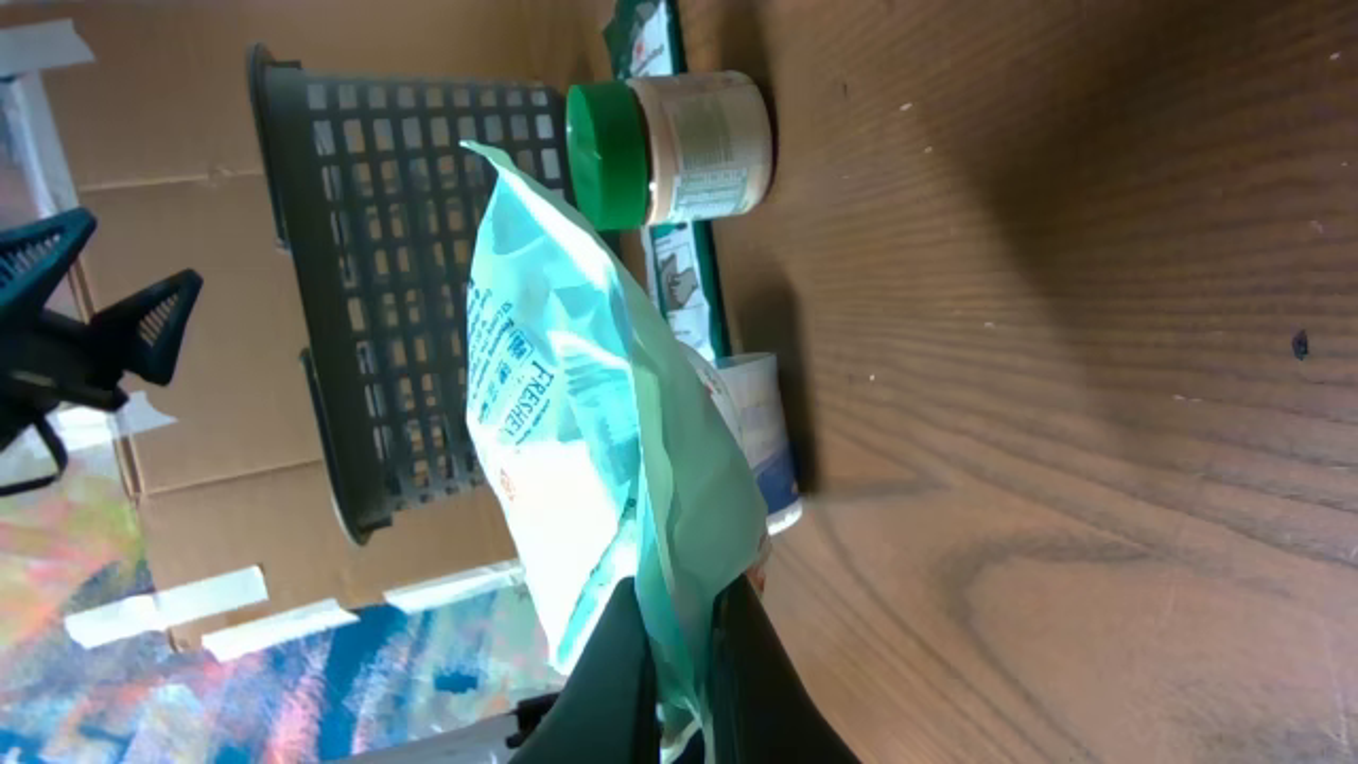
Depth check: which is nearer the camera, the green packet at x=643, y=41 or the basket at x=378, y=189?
green packet
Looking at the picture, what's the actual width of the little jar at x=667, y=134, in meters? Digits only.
0.062
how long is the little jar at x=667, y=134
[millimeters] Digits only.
92
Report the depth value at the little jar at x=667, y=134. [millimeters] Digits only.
291
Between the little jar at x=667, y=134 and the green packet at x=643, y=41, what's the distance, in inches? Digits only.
6.9
